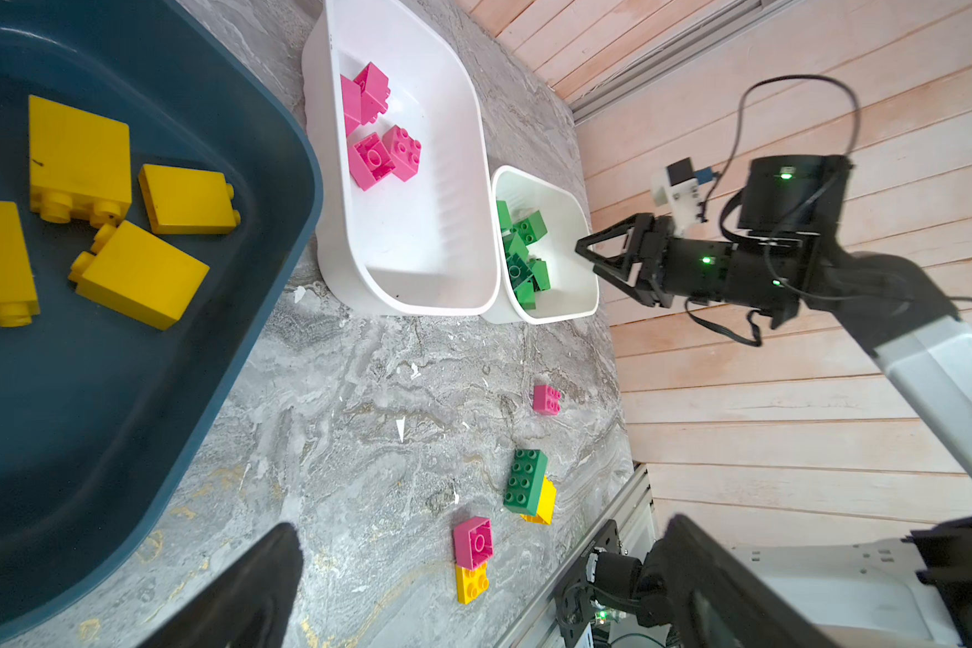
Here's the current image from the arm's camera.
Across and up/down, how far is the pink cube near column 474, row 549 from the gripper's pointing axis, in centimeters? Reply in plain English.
Move 0.2 centimeters left and 23.3 centimeters down.

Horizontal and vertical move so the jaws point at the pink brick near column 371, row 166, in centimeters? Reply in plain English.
Correction is 8.6 centimeters left and 6.1 centimeters up.

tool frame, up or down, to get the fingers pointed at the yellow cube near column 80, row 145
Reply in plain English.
Move the gripper up.

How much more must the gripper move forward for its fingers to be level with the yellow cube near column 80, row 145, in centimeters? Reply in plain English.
12.8 centimeters.

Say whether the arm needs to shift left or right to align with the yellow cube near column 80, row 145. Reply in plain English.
I'm going with left.

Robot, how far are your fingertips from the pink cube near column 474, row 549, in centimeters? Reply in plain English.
Estimated at 28.1 centimeters.

